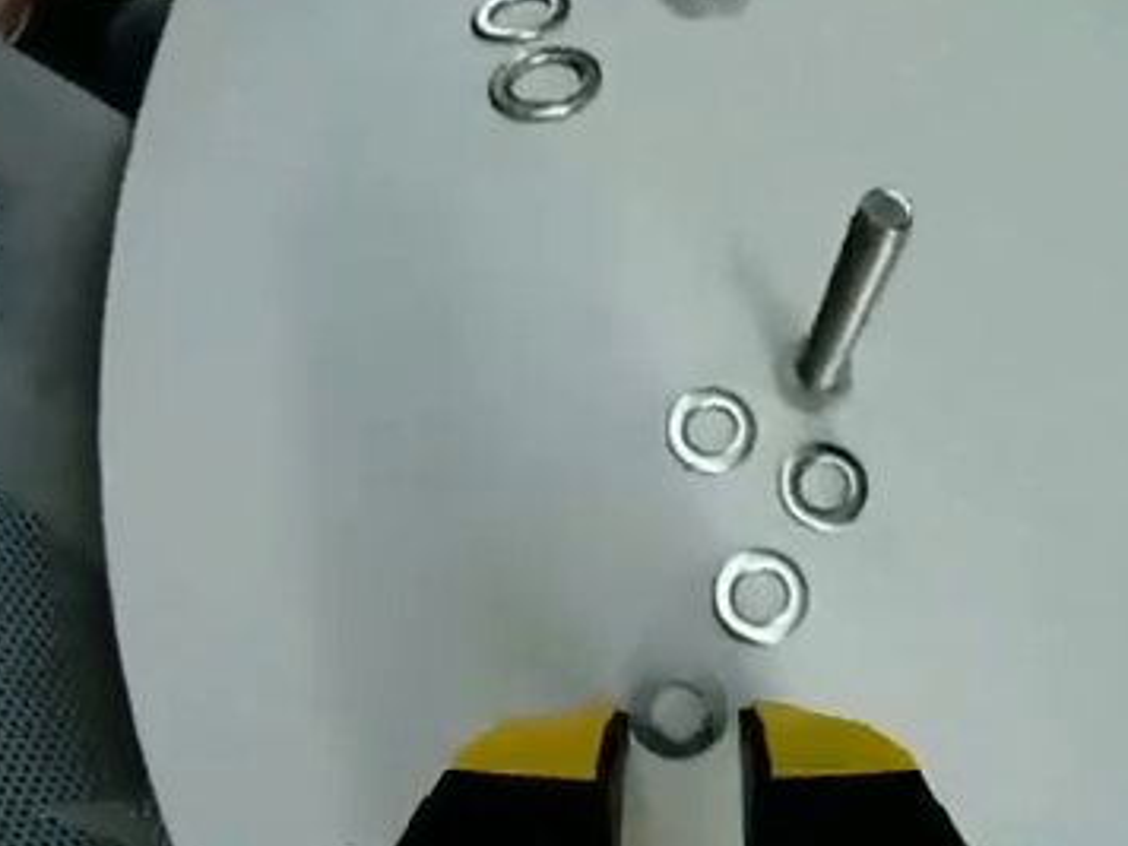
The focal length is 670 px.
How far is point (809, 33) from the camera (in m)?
0.200
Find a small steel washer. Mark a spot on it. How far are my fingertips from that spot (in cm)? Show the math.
Where the fingertips would meet: at (715, 683), depth ≈ 12.8 cm
Small steel washer: at (749, 565), depth ≈ 13.4 cm
Ahead = object depth − fingertip depth = 13.4 − 12.8 = 0.6 cm
Right of the fingertips ≈ 0.7 cm
Down from the fingertips ≈ -2.3 cm
Total distance = √(ahead² + right² + down²) = √(0.6² + 0.7² + (-2.3)²) = 2.5 cm
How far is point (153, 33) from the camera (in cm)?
50.8
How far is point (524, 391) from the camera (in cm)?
15.0
